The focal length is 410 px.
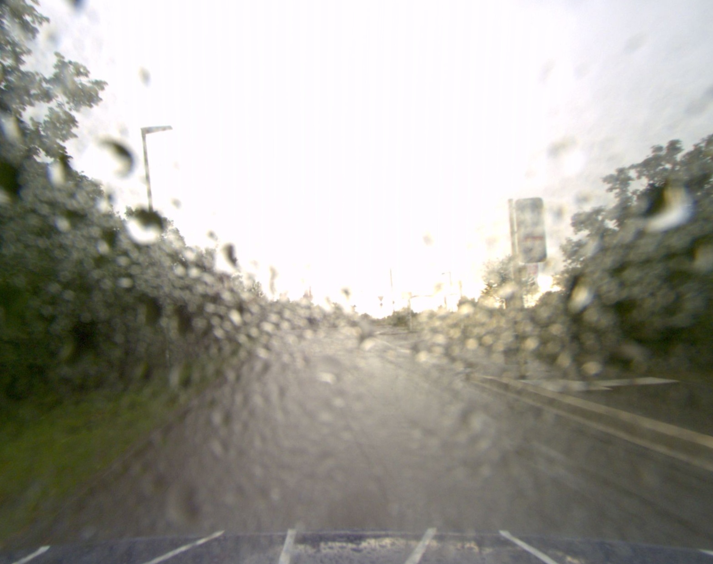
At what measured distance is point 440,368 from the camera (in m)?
11.7

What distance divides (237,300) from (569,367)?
44.6ft

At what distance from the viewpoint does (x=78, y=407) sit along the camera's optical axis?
7218 mm

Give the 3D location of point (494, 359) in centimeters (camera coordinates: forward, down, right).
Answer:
(1253, 229, 380)

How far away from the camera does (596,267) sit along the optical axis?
37.3ft

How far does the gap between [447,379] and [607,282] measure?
3.75 m

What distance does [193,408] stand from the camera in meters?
6.88

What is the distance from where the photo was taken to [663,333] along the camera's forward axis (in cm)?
893

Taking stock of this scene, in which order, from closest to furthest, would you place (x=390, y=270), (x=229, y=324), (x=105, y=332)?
1. (x=105, y=332)
2. (x=229, y=324)
3. (x=390, y=270)

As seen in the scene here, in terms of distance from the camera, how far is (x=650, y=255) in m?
8.87

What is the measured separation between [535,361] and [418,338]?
9.35 m

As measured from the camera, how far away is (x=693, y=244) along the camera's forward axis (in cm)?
833

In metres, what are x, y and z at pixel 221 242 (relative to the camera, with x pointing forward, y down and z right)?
(29.19, -2.83, -10.04)

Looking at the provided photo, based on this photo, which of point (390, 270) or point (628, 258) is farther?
point (390, 270)

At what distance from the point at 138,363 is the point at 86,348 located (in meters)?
1.37

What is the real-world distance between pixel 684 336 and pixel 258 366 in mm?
10861

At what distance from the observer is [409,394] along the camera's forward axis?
8.29 meters

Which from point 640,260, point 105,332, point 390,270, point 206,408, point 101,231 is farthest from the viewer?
point 390,270

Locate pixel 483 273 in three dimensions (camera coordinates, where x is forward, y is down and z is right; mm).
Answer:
(50029, -691, 13699)

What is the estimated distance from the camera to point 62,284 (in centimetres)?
805

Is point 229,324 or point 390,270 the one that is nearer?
point 229,324

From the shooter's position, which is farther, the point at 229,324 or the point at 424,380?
the point at 229,324

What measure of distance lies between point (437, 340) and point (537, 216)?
10340mm
